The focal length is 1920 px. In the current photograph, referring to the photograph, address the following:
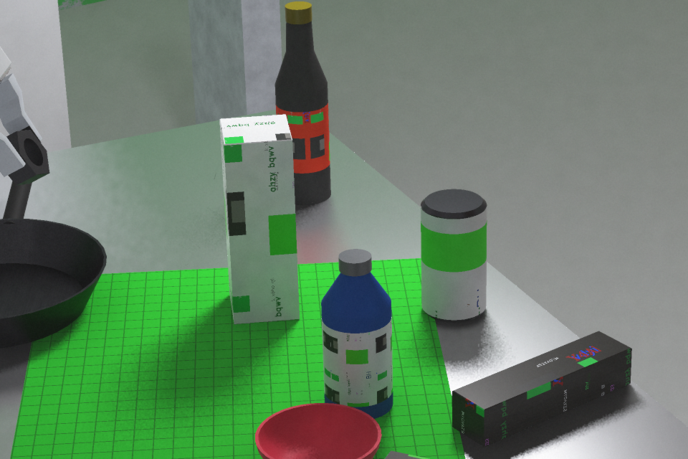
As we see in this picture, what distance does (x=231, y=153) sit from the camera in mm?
1869

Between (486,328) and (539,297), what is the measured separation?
5.436 feet

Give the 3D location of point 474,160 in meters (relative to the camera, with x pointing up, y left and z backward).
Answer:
(0.150, -0.284, -4.166)

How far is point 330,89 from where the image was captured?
4.580 metres

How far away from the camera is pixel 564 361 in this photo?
178.2cm

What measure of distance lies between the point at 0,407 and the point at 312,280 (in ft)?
1.259

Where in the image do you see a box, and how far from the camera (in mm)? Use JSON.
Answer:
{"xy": [540, 388], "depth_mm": 1742}

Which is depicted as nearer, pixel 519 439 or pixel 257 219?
pixel 519 439

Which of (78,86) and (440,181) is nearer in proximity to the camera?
(440,181)

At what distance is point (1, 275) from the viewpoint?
2057mm

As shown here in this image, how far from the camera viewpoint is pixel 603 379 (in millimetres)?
1791

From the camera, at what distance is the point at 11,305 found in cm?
199.2

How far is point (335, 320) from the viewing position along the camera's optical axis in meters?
1.733

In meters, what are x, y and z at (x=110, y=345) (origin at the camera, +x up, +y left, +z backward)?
(-0.116, 0.234, -1.916)

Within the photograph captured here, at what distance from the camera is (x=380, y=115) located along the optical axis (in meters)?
4.416

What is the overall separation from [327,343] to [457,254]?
0.213m

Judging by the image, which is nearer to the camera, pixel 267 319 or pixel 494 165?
pixel 267 319

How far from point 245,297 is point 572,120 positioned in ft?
8.264
